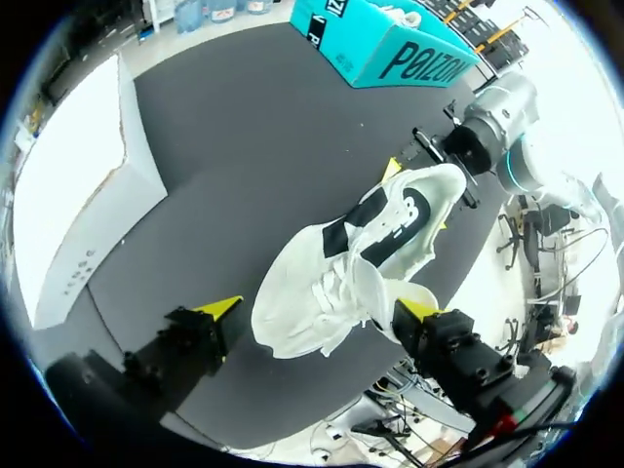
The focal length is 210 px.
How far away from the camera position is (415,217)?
244 mm

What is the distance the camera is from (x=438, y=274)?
303 mm

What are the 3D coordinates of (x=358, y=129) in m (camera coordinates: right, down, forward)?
(0.066, -0.159, 0.293)

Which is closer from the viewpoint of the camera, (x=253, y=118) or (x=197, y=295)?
(x=197, y=295)

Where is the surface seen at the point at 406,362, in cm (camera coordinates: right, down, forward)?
(46.7, 69.0, 83.3)

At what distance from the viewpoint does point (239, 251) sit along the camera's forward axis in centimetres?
22.7

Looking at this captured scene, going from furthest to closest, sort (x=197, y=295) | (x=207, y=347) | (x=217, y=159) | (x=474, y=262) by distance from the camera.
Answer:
(x=474, y=262) > (x=217, y=159) > (x=197, y=295) > (x=207, y=347)

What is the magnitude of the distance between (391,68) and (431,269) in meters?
0.360

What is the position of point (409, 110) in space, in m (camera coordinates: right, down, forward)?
(0.188, -0.242, 0.336)

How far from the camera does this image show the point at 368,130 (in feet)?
0.975

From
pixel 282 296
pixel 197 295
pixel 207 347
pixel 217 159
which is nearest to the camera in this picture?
pixel 207 347

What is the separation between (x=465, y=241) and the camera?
33.5cm

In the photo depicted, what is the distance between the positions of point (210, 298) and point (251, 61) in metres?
0.382

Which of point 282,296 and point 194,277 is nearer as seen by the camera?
point 282,296

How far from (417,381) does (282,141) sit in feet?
3.653

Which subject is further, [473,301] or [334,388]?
[473,301]

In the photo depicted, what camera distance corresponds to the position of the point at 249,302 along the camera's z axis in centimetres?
22.2

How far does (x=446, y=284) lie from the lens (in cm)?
30.7

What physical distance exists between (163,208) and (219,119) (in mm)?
144

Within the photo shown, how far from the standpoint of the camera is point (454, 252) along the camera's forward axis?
32.1 cm

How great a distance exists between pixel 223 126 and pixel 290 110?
3.90 inches

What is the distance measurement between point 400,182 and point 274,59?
0.313 meters

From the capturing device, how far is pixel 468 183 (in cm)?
22.0
